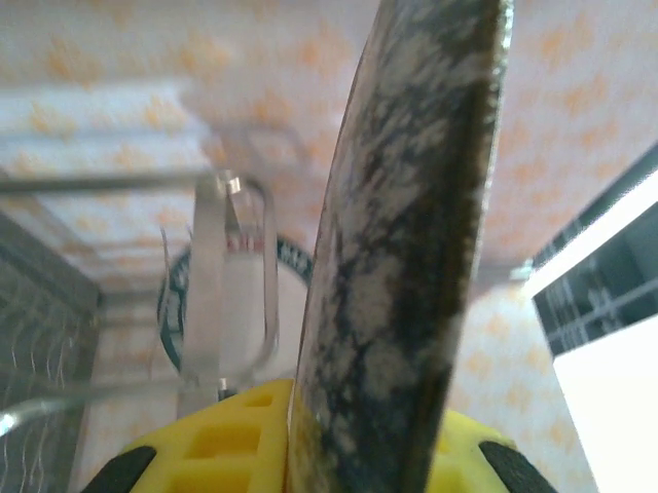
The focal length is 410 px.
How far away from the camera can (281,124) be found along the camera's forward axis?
48.0cm

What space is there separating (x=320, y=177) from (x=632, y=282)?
2.738 meters

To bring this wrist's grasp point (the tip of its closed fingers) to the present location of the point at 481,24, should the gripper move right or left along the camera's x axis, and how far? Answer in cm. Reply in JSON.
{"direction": "right", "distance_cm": 2.1}

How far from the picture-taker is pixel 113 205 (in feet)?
1.967

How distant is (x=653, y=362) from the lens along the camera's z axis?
187.8cm

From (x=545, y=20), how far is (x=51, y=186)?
19.62 inches

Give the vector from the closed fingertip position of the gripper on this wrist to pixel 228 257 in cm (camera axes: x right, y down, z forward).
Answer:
(-9.8, -2.5, 31.7)

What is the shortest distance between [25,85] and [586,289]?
305.1 centimetres

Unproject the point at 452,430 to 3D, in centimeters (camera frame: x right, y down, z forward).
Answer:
(2.1, 3.0, 6.6)

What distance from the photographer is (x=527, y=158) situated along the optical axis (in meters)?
0.574

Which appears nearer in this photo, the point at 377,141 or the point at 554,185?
the point at 377,141

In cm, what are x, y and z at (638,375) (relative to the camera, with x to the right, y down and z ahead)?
(153.9, 62.6, 195.7)

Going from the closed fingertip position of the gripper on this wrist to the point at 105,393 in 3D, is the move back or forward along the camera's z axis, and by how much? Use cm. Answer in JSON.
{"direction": "forward", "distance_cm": 19.0}

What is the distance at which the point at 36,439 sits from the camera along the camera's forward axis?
1.861ft

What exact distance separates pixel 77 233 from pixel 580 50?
2.420 ft

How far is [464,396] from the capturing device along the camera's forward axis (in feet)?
2.615

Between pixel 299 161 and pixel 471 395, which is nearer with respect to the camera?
pixel 299 161

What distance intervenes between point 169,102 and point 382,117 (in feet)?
1.416

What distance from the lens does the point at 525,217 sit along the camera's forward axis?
0.721m

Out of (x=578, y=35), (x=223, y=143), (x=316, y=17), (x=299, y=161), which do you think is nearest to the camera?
(x=316, y=17)

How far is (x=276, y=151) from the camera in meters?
0.522

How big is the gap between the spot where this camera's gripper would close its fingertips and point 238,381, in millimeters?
214

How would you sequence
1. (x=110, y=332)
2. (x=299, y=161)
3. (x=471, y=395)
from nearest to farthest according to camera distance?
(x=299, y=161), (x=471, y=395), (x=110, y=332)

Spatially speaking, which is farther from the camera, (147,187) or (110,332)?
(110,332)

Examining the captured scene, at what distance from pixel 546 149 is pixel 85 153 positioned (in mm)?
607

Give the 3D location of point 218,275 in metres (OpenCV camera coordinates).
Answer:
(-0.091, 0.024, 0.349)

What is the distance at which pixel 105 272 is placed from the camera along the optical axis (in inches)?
31.24
